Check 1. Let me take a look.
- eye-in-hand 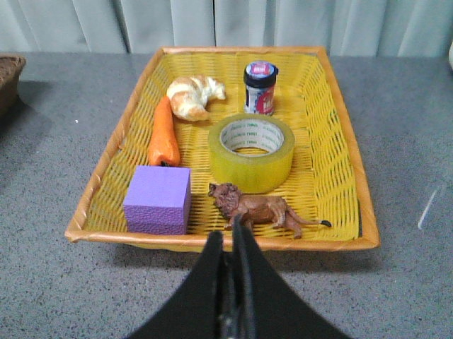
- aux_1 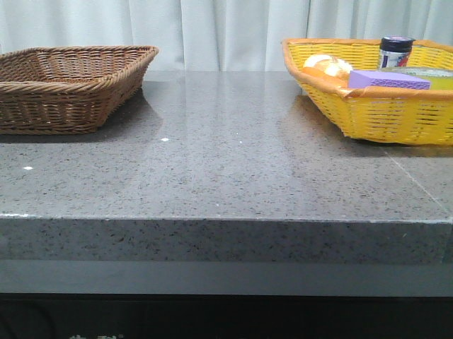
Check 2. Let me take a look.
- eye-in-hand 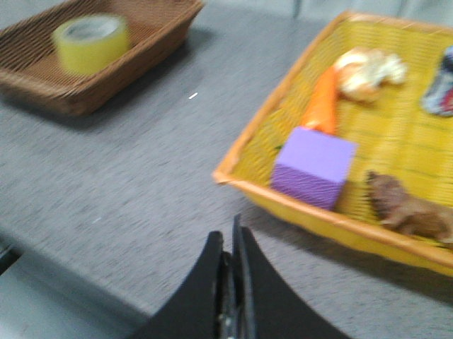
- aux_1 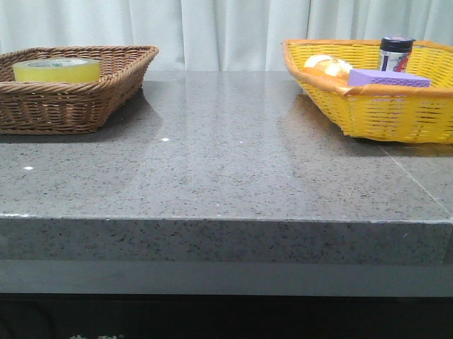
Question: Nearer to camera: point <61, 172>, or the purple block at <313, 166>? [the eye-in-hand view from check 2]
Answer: The purple block at <313, 166>

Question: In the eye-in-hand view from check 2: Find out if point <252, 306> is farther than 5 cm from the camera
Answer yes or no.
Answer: Yes

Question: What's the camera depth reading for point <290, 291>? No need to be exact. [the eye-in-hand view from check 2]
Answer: Roughly 8 cm

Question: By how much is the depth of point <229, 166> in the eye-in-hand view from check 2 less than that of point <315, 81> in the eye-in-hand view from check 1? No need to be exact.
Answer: 24 cm

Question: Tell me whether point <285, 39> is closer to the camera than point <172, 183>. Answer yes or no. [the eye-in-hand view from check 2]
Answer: No

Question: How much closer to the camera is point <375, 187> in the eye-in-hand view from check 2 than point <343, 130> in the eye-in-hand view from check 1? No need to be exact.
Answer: 9 cm

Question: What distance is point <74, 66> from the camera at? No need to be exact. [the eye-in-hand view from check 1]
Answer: Roughly 73 cm

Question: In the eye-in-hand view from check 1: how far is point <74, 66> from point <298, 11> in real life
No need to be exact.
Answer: Roughly 46 cm

